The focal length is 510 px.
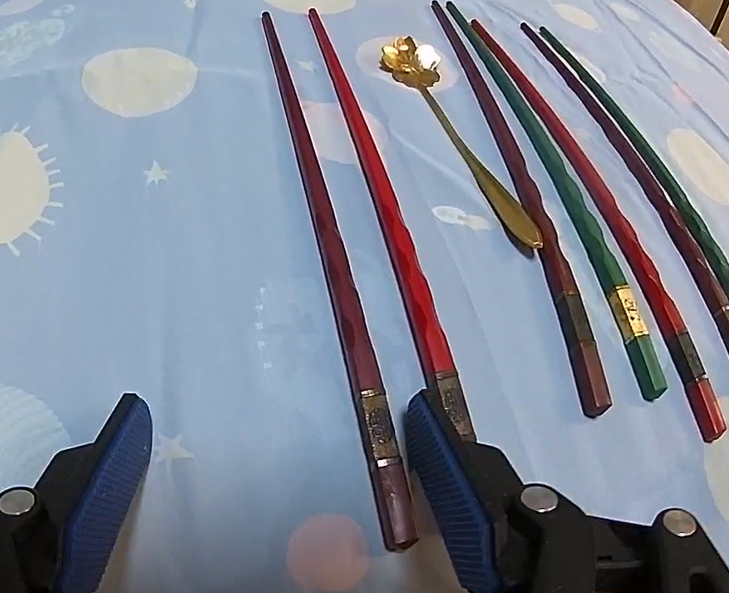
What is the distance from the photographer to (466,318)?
15.0 cm

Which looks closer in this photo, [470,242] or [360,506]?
[360,506]

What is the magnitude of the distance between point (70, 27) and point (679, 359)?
0.308 metres

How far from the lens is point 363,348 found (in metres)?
0.136

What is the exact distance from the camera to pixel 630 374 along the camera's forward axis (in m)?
0.148

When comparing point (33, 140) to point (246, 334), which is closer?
point (246, 334)

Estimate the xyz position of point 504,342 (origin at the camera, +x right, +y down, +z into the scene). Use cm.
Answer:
(4.2, 1.4, 14.8)

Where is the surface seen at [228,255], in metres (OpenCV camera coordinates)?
(-0.040, -0.012, 0.147)

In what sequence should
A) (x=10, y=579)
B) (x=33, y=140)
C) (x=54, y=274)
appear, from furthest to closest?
(x=33, y=140) → (x=54, y=274) → (x=10, y=579)

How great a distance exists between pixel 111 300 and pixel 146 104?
91 millimetres

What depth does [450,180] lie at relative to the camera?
0.181 metres

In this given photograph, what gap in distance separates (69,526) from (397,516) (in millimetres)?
74

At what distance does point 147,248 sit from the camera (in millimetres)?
143

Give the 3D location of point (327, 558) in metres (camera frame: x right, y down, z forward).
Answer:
(-0.006, 0.061, 0.108)

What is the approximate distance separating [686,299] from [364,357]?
5.22 inches

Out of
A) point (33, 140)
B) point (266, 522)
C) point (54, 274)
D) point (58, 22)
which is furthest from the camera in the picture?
point (58, 22)

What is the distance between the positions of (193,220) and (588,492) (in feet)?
0.469

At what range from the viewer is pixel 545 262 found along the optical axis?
0.166 meters

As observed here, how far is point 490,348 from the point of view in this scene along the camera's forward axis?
14.5 centimetres

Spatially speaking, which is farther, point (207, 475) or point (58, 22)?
point (58, 22)

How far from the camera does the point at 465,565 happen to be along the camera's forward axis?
0.276 feet

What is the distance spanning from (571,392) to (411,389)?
0.050 metres

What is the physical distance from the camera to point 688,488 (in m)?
0.130
